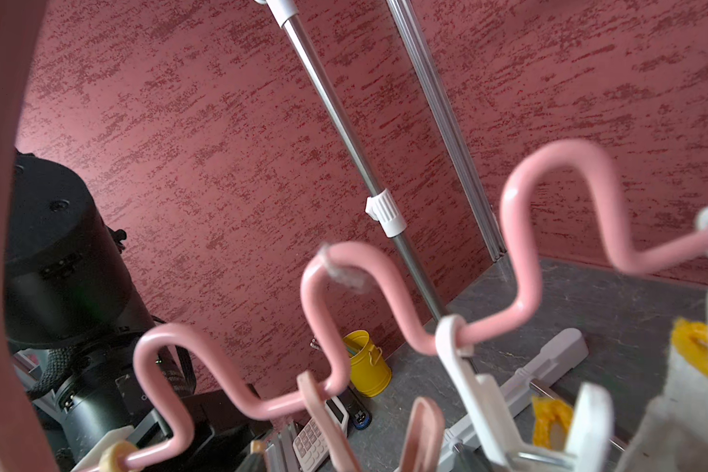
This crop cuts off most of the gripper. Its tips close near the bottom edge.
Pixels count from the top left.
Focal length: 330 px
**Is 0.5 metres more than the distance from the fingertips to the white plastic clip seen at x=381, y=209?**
yes

